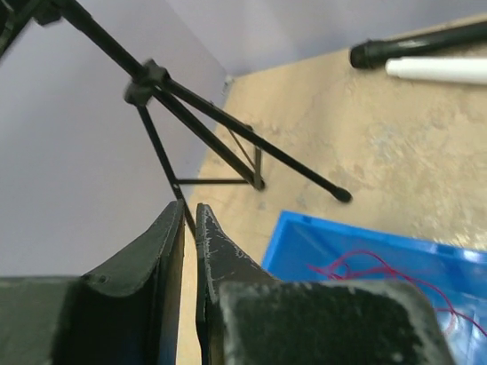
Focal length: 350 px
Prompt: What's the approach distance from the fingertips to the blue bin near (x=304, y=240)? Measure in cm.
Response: 12.3 centimeters

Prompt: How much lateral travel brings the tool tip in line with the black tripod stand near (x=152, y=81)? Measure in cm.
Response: left: 5.5 centimeters

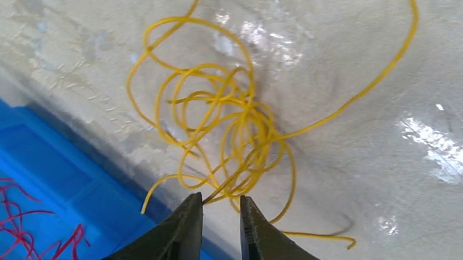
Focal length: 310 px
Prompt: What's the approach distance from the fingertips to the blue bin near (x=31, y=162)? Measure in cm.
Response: 4.5 centimeters

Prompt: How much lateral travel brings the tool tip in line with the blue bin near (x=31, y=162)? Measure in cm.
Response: left: 12.4 centimeters

